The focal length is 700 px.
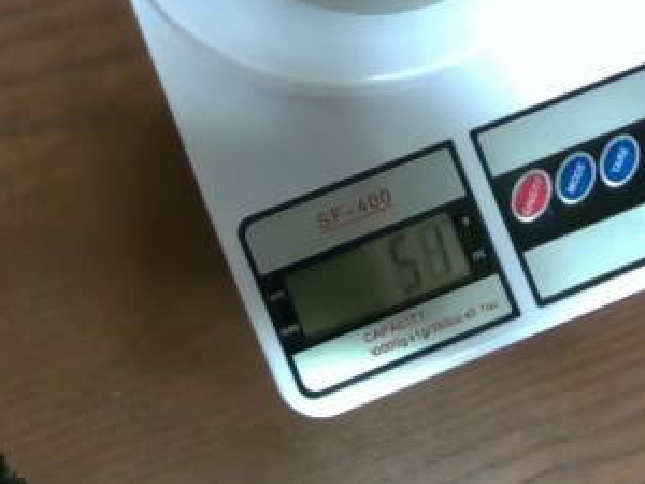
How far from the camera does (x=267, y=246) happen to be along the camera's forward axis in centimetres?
20.2

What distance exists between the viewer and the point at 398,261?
203 millimetres

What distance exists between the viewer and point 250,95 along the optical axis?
20.6 centimetres

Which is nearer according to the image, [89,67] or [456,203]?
[456,203]

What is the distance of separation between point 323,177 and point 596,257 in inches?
3.34

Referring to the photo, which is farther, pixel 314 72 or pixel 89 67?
pixel 89 67

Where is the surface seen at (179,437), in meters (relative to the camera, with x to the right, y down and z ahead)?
(-0.043, 0.060, 0.213)

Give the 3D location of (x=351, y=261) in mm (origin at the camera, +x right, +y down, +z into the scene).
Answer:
(9, 6, 203)

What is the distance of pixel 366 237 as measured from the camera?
203 mm

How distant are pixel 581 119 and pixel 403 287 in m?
0.074

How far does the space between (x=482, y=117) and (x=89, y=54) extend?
12.9 cm

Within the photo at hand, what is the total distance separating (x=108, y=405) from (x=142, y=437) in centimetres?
1.5

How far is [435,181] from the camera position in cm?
20.5

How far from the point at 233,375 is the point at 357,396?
4.1cm

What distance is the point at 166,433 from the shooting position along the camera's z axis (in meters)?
0.213

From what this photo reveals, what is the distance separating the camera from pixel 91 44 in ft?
0.772

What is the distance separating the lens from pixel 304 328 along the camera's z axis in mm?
202

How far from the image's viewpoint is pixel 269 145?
20.5 cm

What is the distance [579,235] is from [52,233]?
0.163 m

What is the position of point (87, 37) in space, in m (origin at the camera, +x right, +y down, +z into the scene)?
(-0.077, -0.067, 0.236)
